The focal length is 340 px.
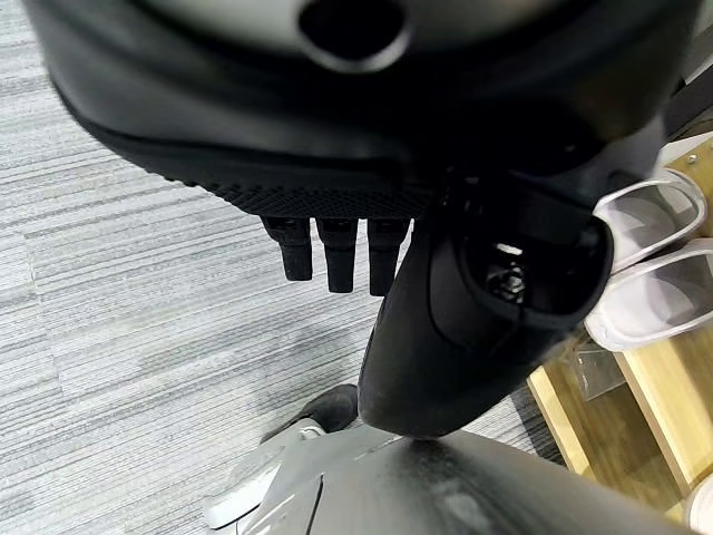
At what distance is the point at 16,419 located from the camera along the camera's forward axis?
47.3cm

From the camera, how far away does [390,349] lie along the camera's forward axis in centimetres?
7.1

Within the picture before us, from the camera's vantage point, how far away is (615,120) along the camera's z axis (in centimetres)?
4.7

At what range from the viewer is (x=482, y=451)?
0.259 feet

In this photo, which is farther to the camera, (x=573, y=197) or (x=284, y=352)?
(x=284, y=352)

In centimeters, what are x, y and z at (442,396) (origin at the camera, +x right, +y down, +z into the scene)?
(1.4, 2.3, 6.7)

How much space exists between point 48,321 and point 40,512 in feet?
0.877

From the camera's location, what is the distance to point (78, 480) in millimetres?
480

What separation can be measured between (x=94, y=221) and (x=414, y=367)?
648 mm

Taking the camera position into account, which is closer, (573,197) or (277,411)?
(573,197)

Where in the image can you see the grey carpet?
(133, 279)

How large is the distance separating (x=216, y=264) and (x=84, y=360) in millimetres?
232

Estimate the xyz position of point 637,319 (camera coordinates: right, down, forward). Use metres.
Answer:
(0.250, 0.037, 0.320)

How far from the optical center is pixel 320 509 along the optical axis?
88mm

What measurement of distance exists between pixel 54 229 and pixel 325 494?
64.8 cm

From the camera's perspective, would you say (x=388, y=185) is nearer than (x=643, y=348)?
Yes

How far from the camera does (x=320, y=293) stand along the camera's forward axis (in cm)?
58.6

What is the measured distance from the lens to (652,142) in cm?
5.7
